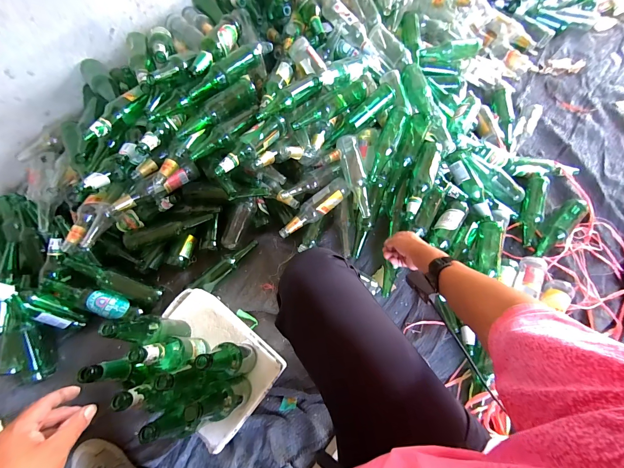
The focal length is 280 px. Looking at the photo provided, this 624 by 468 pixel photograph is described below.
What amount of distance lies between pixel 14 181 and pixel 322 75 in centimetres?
110.4

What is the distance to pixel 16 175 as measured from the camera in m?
0.950

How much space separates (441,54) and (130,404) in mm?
1395

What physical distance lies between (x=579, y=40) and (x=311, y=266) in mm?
1884

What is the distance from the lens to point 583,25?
130.9 cm

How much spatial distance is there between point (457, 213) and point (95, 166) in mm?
1049

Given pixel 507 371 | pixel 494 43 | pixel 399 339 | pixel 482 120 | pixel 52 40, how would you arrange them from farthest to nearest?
pixel 494 43, pixel 482 120, pixel 52 40, pixel 399 339, pixel 507 371

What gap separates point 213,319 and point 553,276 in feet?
3.385

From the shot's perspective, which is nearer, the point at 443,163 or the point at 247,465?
the point at 247,465

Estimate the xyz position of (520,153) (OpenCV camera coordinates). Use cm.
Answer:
(79.2, -30.7, 104.8)

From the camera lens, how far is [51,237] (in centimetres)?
77.6

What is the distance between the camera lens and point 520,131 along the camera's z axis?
107.5 cm

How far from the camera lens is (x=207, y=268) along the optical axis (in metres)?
0.865

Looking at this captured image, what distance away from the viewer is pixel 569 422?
0.673 feet

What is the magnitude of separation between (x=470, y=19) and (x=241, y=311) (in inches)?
59.61

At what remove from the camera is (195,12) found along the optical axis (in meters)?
0.932

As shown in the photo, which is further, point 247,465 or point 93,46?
point 93,46

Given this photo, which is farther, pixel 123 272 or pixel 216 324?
pixel 123 272

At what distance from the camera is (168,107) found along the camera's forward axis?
0.741m

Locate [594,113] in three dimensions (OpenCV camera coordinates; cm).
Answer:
(118.3, -50.6, 115.1)

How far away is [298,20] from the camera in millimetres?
969

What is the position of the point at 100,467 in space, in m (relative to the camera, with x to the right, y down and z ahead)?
(-0.499, 0.551, 0.649)

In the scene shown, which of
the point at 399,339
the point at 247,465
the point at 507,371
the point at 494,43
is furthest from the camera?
the point at 494,43
